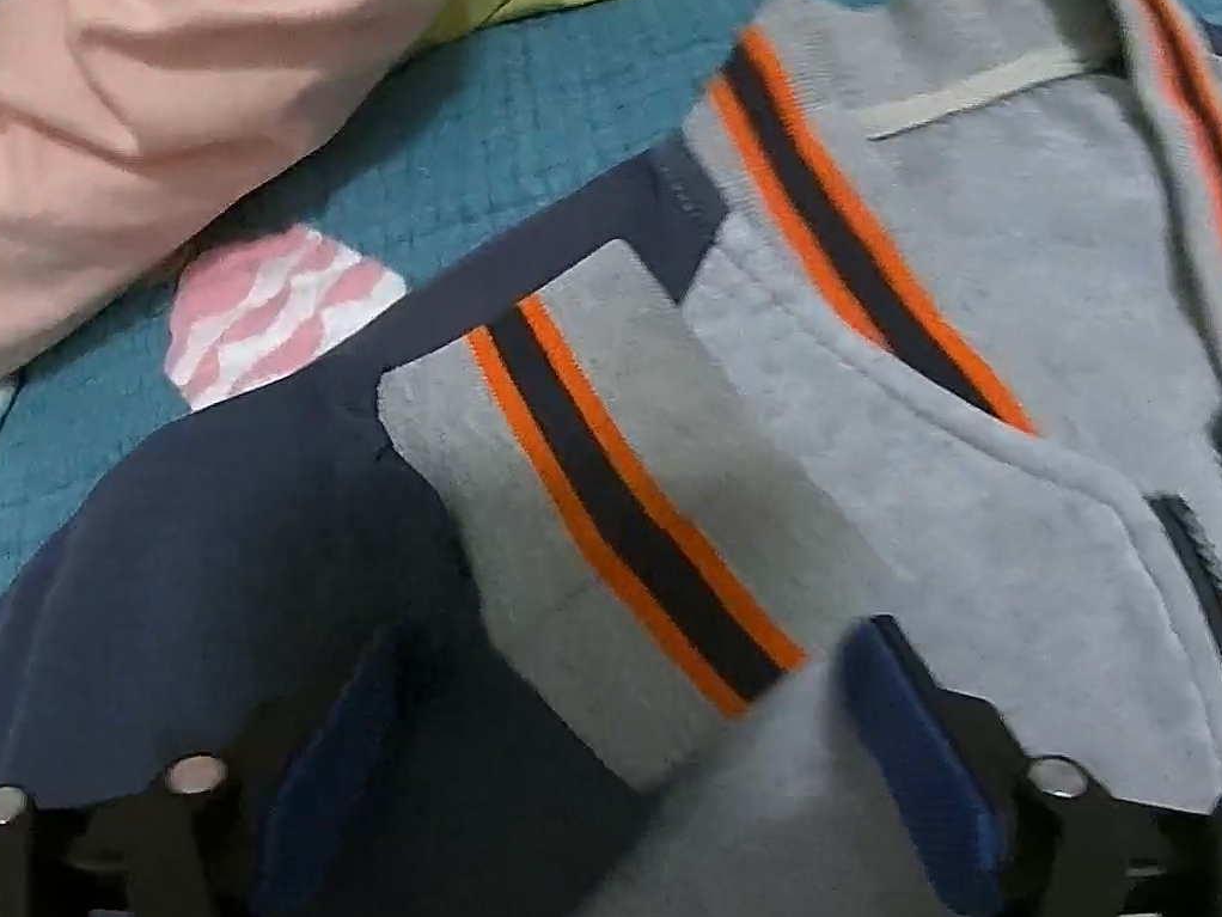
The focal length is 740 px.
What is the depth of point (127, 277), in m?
0.176
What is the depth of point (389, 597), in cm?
11.9
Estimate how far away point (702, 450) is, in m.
0.125
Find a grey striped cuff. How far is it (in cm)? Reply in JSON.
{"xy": [599, 494], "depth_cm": 12.5}
